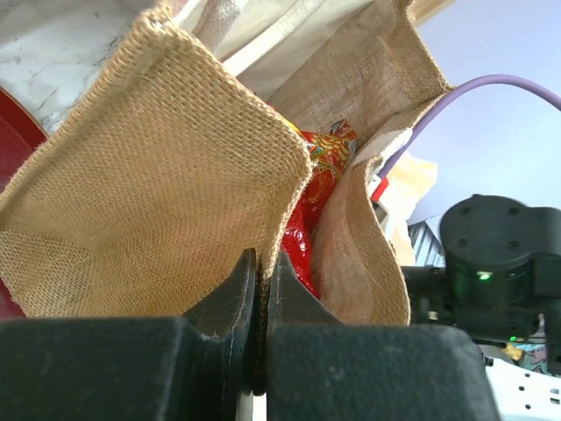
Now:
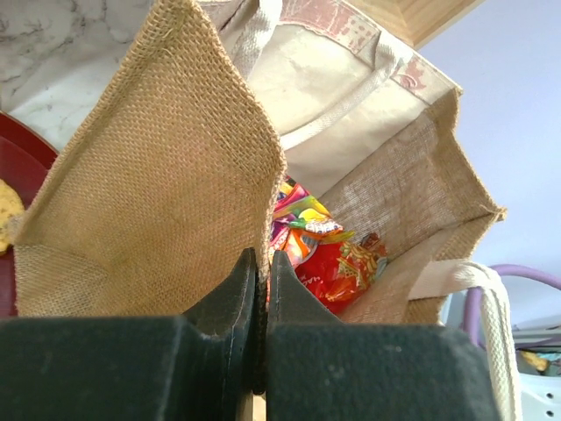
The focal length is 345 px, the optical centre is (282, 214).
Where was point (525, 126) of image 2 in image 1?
[523, 115]
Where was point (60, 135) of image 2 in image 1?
[29, 92]
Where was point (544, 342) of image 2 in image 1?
hidden
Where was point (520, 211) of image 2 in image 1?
hidden
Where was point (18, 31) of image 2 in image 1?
out of view
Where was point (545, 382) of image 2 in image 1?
[521, 373]
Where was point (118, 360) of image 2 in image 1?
on the gripper
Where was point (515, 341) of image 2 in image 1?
hidden
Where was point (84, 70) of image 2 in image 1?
[59, 23]
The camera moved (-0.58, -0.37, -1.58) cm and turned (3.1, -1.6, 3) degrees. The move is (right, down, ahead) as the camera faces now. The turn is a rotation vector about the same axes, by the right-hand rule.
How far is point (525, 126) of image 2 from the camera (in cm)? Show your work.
Match in image 1: (523, 115)
Lens distortion: small
Corrected for the turn = (523, 115) rotated by (-3.1, 1.6, -3) degrees = (529, 120)
Disparity in y = 120 - 126 = -6 px, too small to triangulate
Depth: about 49.6 cm
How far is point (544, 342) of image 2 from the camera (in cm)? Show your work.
Match in image 1: hidden, so can't triangulate
Depth: about 69.0 cm
